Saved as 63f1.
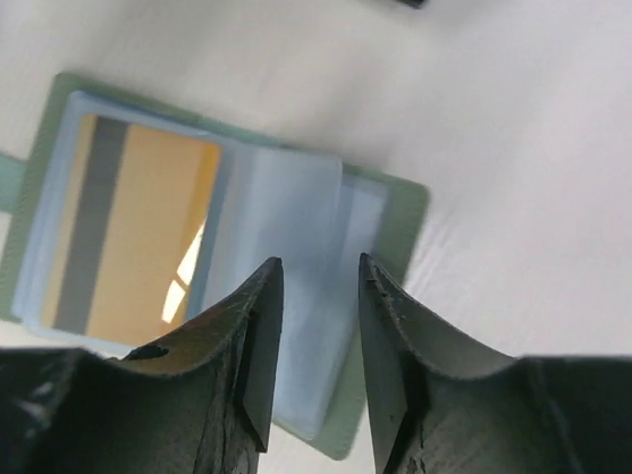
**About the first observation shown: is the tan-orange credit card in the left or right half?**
left

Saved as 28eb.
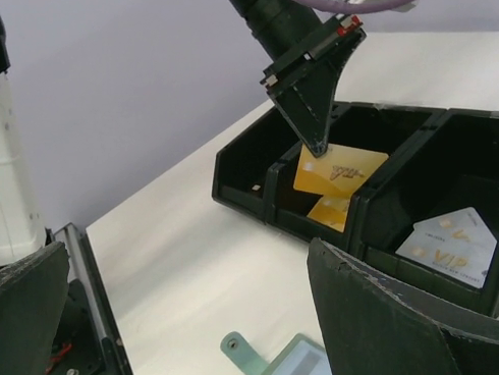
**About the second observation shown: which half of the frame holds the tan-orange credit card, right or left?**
right

